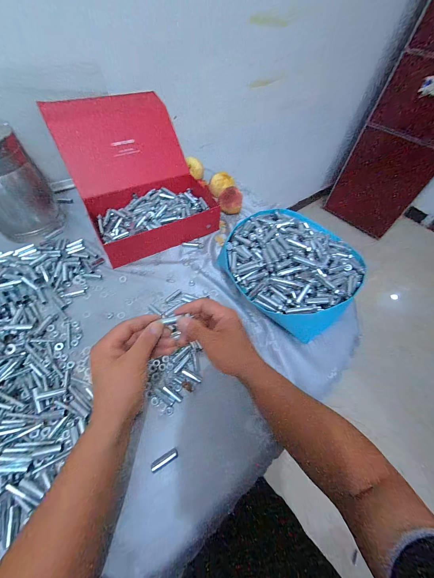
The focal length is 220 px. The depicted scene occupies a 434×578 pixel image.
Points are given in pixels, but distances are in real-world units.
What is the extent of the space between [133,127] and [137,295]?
18.05 inches

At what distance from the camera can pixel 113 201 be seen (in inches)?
22.95

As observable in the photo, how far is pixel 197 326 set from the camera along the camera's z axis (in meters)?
0.30

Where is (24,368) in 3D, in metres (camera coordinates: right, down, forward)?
(-0.327, 0.135, 0.377)

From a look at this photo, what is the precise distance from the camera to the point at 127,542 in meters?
0.29

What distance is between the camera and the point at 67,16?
544 millimetres

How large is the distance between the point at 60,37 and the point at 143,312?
2.406 feet

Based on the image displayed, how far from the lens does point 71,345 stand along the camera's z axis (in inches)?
16.43

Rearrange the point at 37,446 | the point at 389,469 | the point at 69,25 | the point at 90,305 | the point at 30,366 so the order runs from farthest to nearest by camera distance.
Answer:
1. the point at 69,25
2. the point at 90,305
3. the point at 30,366
4. the point at 37,446
5. the point at 389,469

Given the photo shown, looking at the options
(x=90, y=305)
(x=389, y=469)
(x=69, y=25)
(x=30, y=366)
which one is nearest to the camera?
(x=389, y=469)

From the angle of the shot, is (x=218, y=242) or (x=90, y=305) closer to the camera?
(x=90, y=305)

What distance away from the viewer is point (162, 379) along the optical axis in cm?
39.3

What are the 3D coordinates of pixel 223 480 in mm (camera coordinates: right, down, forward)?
(10, 303, 351)

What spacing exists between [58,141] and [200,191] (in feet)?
1.14

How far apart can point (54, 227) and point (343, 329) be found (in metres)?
0.75

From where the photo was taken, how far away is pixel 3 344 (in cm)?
37.7

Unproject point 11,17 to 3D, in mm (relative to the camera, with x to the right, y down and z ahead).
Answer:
(-462, -610, 498)

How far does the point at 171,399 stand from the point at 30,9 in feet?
2.98

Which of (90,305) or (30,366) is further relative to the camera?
(90,305)

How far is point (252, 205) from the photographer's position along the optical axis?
28.18 inches

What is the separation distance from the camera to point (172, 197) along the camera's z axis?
2.004 feet

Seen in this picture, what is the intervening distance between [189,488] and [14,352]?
36.6cm

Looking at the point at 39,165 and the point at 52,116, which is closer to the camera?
the point at 52,116
